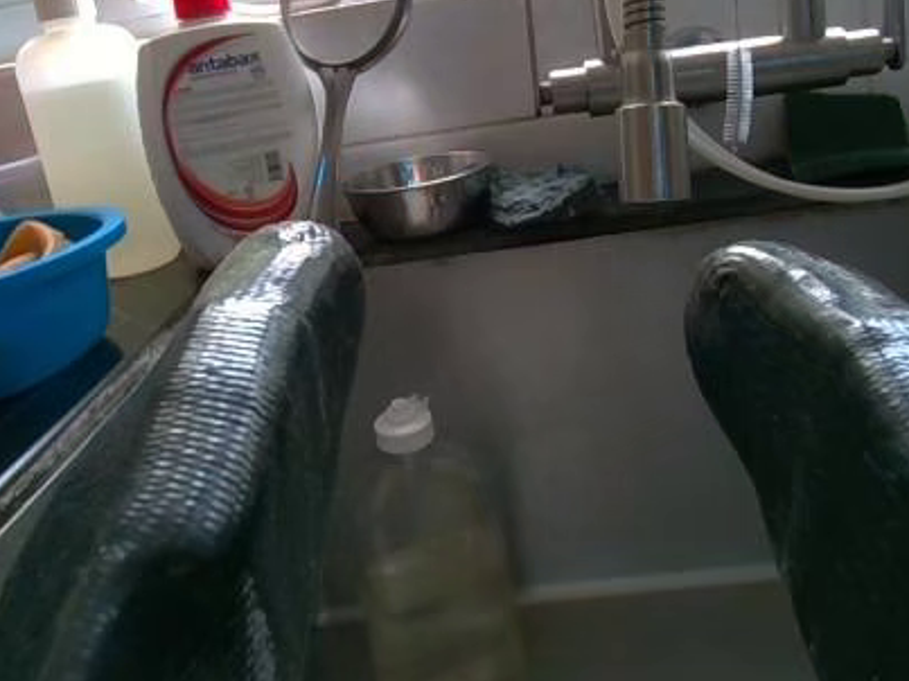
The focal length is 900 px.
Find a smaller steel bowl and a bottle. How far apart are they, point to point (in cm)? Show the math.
Smaller steel bowl: pixel (425, 195), depth ~ 48.5 cm
Bottle: pixel (77, 68), depth ~ 50.0 cm
Gap across the image ~ 20.8 cm
Depth gap = 50.0 - 48.5 = 1.5 cm
Total distance = sqrt(gap across the image**2 + depth gap**2) = sqrt(20.8**2 + 1.5**2) = 20.9 cm
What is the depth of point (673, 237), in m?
0.483
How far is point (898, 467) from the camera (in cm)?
6.2
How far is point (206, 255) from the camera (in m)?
0.498
